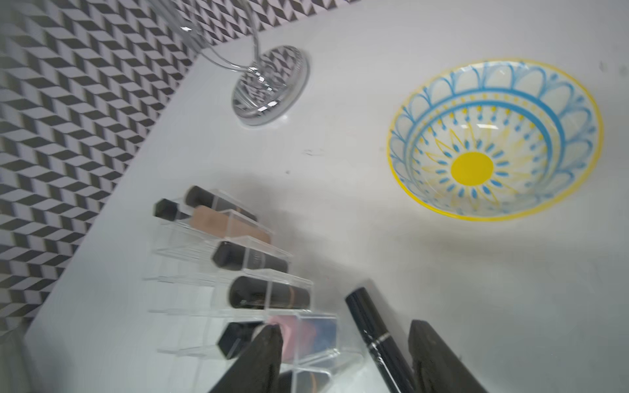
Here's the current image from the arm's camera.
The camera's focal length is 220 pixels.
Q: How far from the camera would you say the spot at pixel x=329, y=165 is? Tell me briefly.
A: Looking through the camera, the spot at pixel x=329, y=165 is about 26.1 cm away.
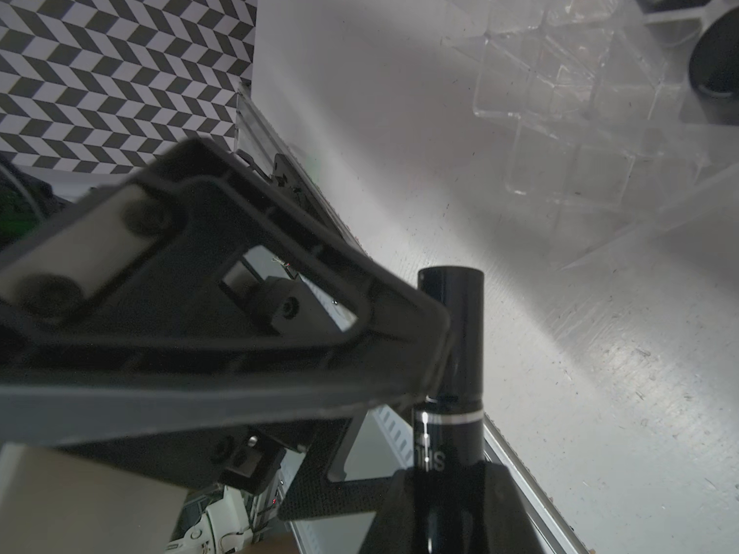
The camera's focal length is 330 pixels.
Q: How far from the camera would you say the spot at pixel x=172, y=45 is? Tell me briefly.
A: Looking through the camera, the spot at pixel x=172, y=45 is about 54.4 cm away.
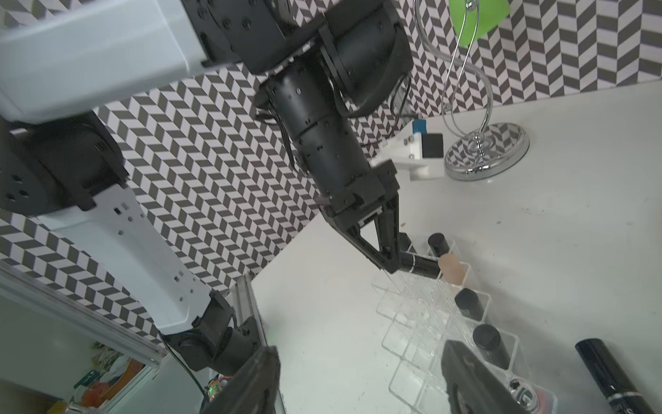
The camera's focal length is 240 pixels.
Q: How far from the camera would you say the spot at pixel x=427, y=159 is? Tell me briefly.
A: Looking through the camera, the spot at pixel x=427, y=159 is about 24.7 cm away.
